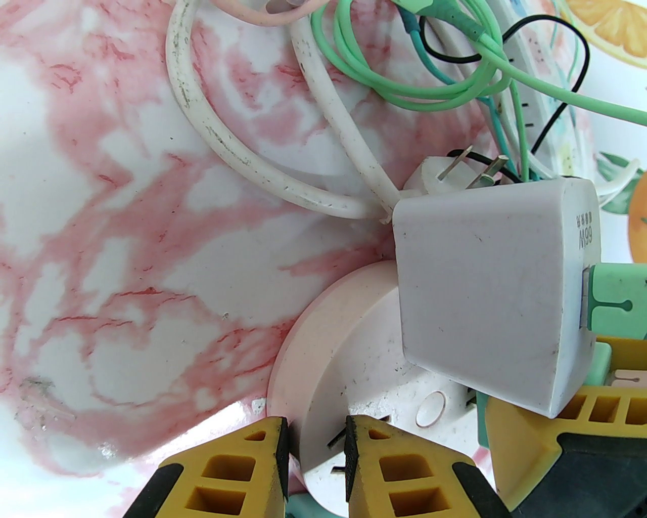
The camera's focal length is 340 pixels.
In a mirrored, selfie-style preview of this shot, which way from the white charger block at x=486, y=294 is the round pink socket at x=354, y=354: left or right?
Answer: right
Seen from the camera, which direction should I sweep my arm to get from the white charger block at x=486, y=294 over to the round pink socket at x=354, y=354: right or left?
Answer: left
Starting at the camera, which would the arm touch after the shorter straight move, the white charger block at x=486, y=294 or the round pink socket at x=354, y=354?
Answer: the white charger block
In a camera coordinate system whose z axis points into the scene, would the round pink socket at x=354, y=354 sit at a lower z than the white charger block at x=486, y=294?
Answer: no
